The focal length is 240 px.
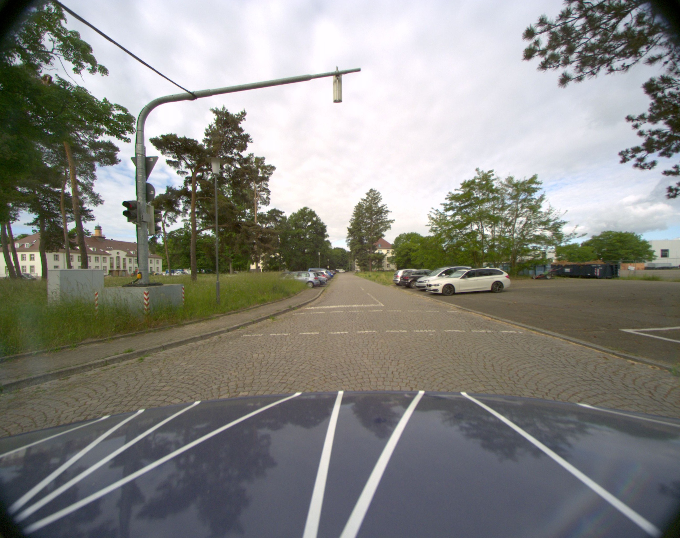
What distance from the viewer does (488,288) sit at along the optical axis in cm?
1321

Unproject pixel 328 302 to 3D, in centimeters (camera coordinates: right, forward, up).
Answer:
(-68, 1256, -162)

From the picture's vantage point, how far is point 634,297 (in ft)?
34.0

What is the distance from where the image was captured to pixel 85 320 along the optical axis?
5.53 meters

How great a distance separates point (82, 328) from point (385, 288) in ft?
58.3

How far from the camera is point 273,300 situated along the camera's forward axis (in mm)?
11367

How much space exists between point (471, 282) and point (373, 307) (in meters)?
6.54

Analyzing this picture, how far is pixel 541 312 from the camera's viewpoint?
8.55 meters

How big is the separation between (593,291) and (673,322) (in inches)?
314

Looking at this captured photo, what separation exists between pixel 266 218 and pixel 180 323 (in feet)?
207

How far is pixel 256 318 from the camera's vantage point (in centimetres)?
832

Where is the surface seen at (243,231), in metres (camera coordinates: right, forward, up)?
(-7.81, 19.11, 3.19)

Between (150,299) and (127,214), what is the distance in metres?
2.44

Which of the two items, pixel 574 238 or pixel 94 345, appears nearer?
pixel 94 345

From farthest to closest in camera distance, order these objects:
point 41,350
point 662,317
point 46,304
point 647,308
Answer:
point 647,308, point 662,317, point 46,304, point 41,350

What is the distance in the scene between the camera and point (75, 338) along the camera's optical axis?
16.6ft

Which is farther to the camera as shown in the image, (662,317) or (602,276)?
(602,276)

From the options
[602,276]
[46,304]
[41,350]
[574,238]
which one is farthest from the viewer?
[602,276]

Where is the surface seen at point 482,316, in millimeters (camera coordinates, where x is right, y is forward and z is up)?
(5017, 8494, -1575)

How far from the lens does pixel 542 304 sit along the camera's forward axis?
32.6 feet

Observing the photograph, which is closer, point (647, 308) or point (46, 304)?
point (46, 304)

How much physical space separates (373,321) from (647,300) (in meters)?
11.5

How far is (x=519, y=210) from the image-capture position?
74.1 ft
